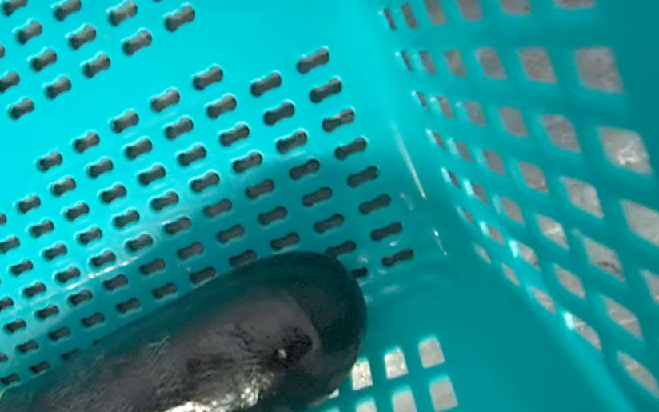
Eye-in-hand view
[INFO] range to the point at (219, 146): 164 mm
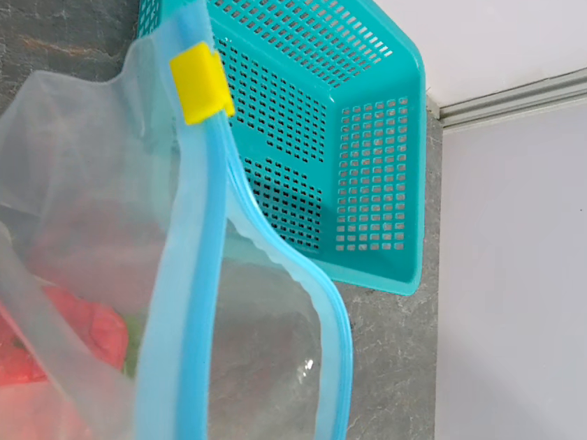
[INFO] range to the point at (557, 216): 795 mm
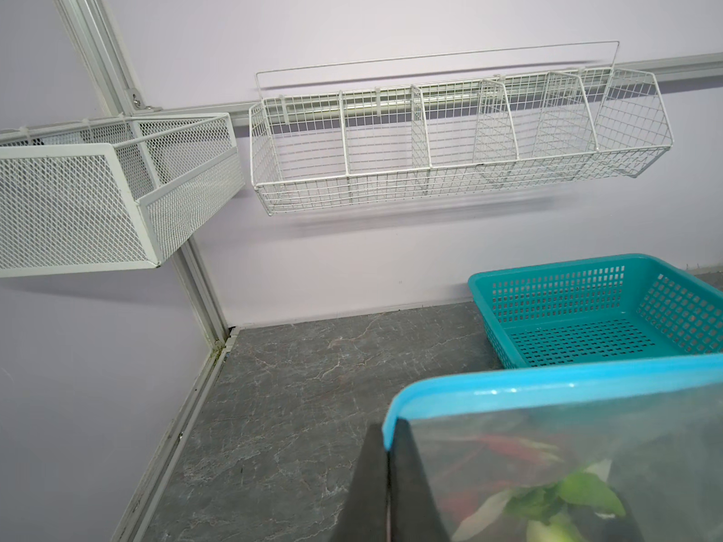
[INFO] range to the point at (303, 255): 628 mm
